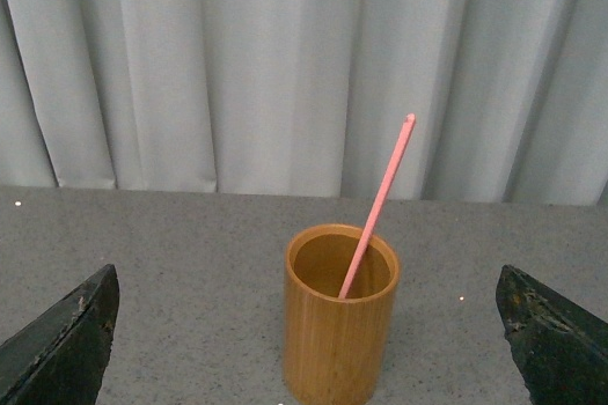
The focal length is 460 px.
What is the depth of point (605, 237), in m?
0.55
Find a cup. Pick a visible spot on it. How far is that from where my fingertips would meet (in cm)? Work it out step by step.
Where the fingertips would meet: pixel (297, 276), depth ≈ 10.0 cm
Cup: pixel (334, 336), depth ≈ 31.4 cm
Forward = object depth - fingertip depth = 31.4 - 10.0 = 21.4 cm
Right of the fingertips ≈ 4.2 cm
Down from the fingertips ≈ 8.9 cm
Distance = √(forward² + right² + down²) = √(21.4² + 4.2² + 8.9²) = 23.6 cm
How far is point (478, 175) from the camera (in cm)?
62.9
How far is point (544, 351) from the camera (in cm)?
8.4
